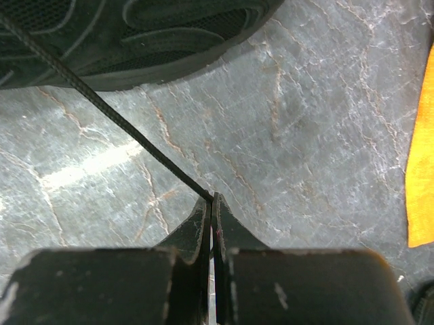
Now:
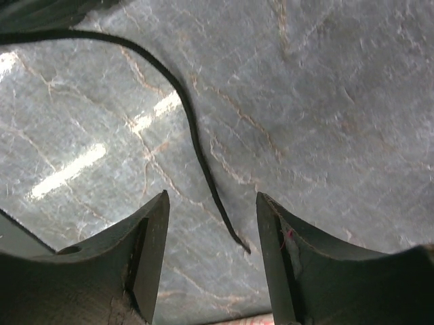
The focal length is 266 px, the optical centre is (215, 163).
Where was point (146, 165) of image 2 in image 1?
[148, 210]
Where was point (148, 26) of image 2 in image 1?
[183, 102]
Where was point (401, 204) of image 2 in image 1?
hidden
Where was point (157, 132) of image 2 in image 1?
[167, 181]
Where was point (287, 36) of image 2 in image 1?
[276, 126]
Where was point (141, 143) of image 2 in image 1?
[150, 189]
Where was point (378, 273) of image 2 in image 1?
on the gripper
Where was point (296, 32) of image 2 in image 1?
[281, 124]
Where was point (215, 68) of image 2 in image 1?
[225, 138]
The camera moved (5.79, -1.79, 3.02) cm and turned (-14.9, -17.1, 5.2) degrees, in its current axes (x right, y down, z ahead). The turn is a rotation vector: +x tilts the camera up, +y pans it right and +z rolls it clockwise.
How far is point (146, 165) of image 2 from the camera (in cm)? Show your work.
Match in image 1: (148, 210)
Lens distortion: small
With the camera's turn undone = (148, 210) rotated by (14.9, 17.1, -5.2) degrees = (231, 142)
Disparity in x = 231 - 146 = 85 px
Pixels from centre = 231 - 215 = 16 px
Depth = (focal length × move right - pixels from centre × move ahead) / disparity = (266 × 5.79 - 16 × 3.02) / 85 = (1540.14 - 48.32) / 85 = 1491.82 / 85 = 17.6 cm
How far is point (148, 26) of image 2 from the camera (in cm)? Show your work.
Match in image 1: (183, 102)
Lens distortion: small
With the camera's turn undone = (183, 102) rotated by (14.9, 17.1, -5.2) degrees = (255, 21)
Disparity in x = 255 - 148 = 107 px
Pixels from centre = 255 - 215 = 40 px
Depth = (focal length × move right - pixels from centre × move ahead) / disparity = (266 × 5.79 - 40 × 3.02) / 107 = (1540.14 - 120.8) / 107 = 1419.34 / 107 = 13.3 cm
